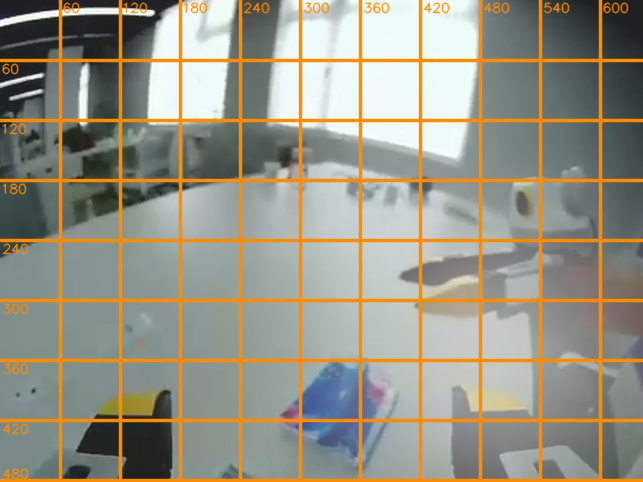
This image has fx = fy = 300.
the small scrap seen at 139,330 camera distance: 39 cm
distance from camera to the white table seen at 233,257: 63 cm
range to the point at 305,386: 35 cm
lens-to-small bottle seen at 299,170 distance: 121 cm
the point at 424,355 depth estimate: 43 cm
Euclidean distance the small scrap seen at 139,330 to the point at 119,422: 40 cm
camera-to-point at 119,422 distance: 6 cm
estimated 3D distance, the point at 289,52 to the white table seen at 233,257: 241 cm
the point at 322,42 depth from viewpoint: 212 cm
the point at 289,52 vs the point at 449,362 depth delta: 187 cm
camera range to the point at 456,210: 128 cm
